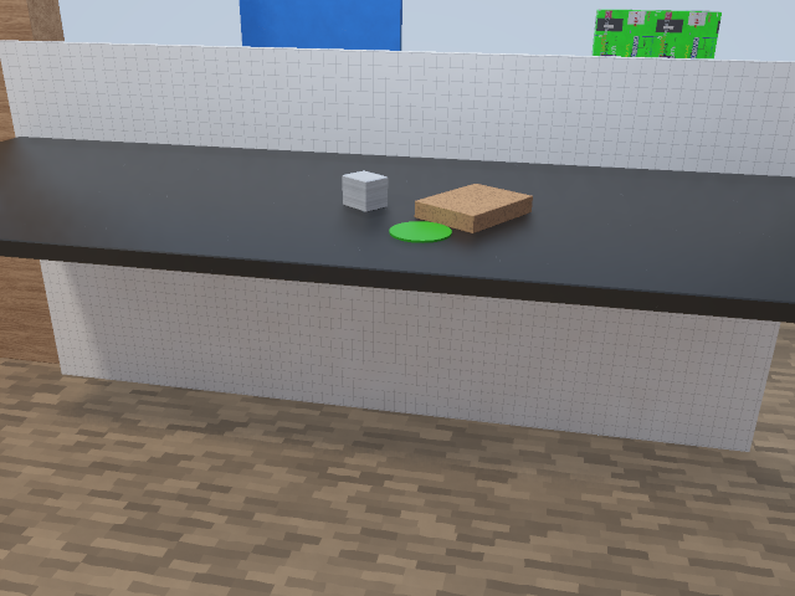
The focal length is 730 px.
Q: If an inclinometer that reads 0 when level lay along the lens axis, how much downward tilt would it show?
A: 23 degrees
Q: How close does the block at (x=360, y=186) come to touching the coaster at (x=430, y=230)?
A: 9.6 centimetres
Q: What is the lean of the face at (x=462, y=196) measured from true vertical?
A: 90 degrees
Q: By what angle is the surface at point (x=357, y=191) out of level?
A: 90 degrees
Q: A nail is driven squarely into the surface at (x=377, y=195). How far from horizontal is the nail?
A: 0 degrees
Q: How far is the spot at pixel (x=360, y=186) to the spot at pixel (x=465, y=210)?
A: 20.0 centimetres
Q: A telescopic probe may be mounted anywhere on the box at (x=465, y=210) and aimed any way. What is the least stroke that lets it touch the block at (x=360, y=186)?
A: 7.8 centimetres
